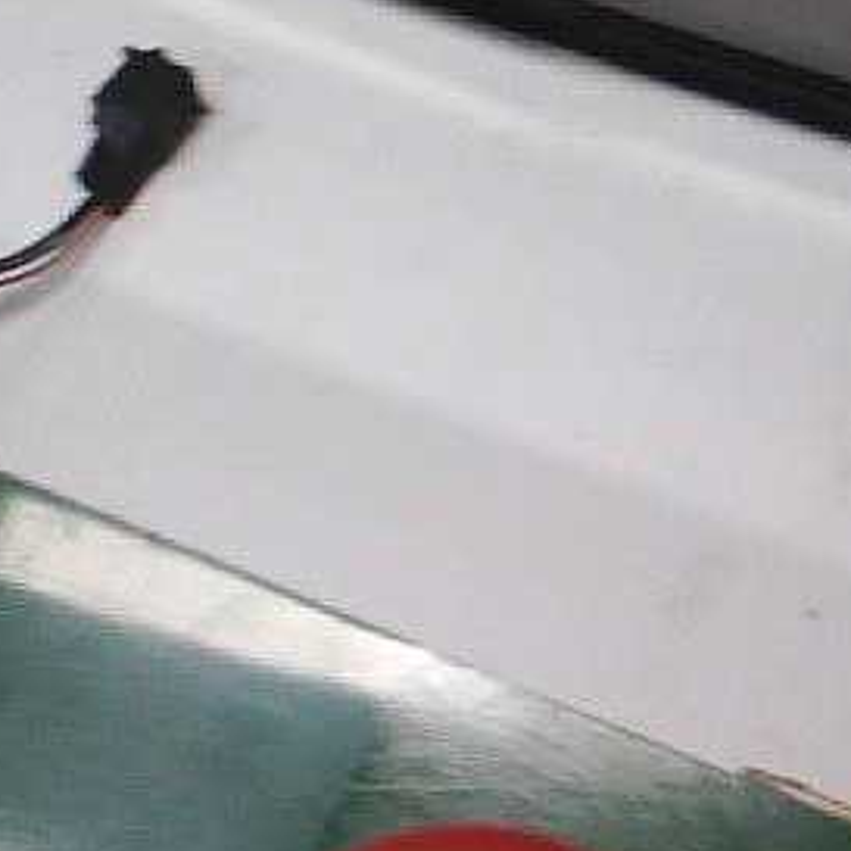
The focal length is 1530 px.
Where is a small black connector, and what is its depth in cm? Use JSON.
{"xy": [148, 104], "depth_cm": 37.5}
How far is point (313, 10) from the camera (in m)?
0.398
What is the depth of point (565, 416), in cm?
34.5
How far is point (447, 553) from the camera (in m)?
0.332
